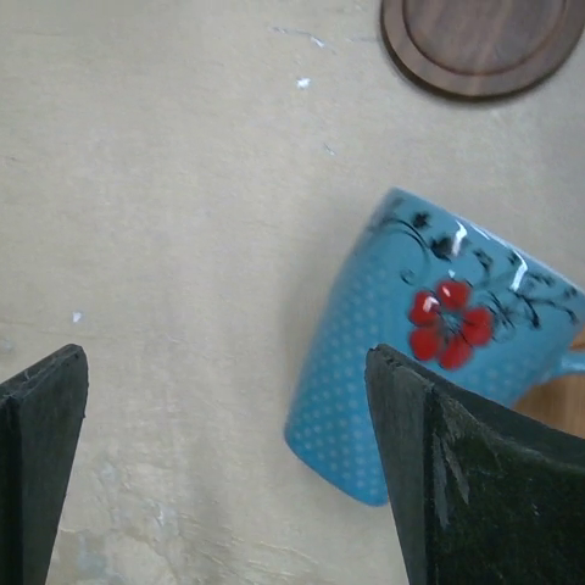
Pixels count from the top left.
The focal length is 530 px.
Input: To look directly at the coaster at 478,48, should a person facing the camera head-on turn right or left?
Output: Left.
Input: Which side of the light blue cup would you tap to send it away from the middle of the picture, right or left?
Output: Left.
Input: If I crop the image to keep only what lies right of the gripper, will the light blue cup still be in the crop?
Output: Yes.
Input: If this photo were flipped top-to-bottom, on which side would the coaster at 478,48 appear, right or left?
Output: Right.
